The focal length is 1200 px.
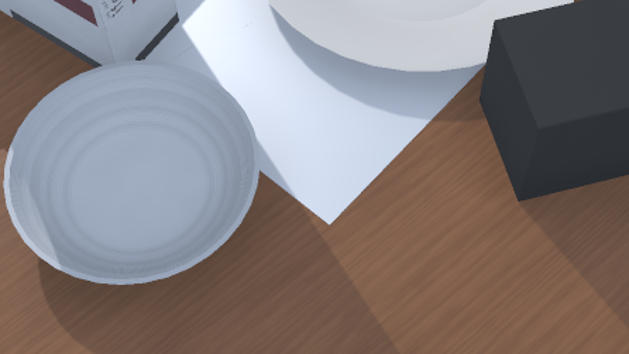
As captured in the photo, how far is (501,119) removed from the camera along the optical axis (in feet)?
2.197

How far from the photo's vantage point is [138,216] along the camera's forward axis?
672 mm

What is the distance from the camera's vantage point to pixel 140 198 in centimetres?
67.7

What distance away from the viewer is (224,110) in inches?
26.89

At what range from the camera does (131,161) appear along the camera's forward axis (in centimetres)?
68.9

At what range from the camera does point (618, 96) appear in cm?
61.2

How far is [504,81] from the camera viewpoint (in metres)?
0.646

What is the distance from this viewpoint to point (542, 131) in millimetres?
608
